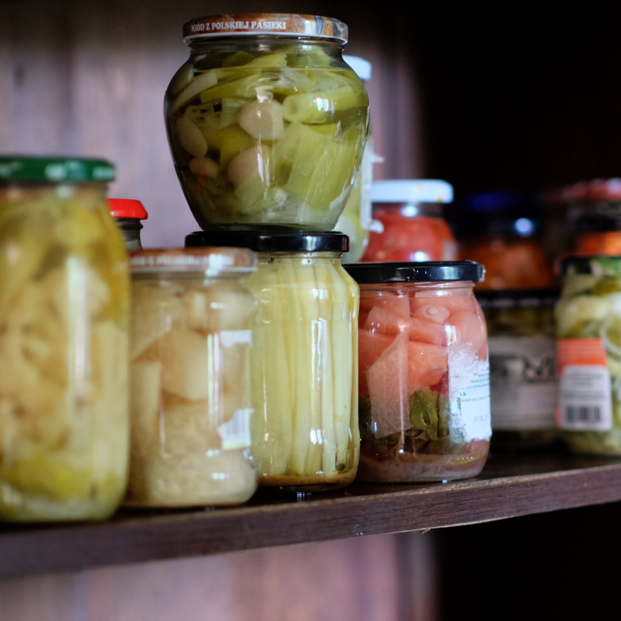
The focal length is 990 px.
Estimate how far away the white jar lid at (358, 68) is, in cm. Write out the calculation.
Edge pixels: (344, 54), (367, 81)
Physical size ≈ 3.2 cm
Size in pixels = sqrt((367 - 344)^2 + (81 - 54)^2) = 35 px
Depth = focal length * physical size / size in pixels = 990 * 3.2 / 35 = 90.5 cm
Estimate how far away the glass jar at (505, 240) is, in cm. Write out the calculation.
Edge pixels: (505, 191), (505, 289)
Physical size ≈ 11.3 cm
Size in pixels = 289 - 191 = 98 px
Depth = focal length * physical size / size in pixels = 990 * 11.3 / 98 = 114.2 cm
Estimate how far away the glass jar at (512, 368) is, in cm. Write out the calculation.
Edge pixels: (516, 289), (521, 446)
Physical size ≈ 15.4 cm
Size in pixels = sqrt((521 - 516)^2 + (446 - 289)^2) = 157 px
Depth = focal length * physical size / size in pixels = 990 * 15.4 / 157 = 97.1 cm
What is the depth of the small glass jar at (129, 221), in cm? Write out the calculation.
Edge pixels: (114, 198), (137, 250)
Physical size ≈ 4.5 cm
Size in pixels = sqrt((137 - 114)^2 + (250 - 198)^2) = 57 px
Depth = focal length * physical size / size in pixels = 990 * 4.5 / 57 = 78.2 cm
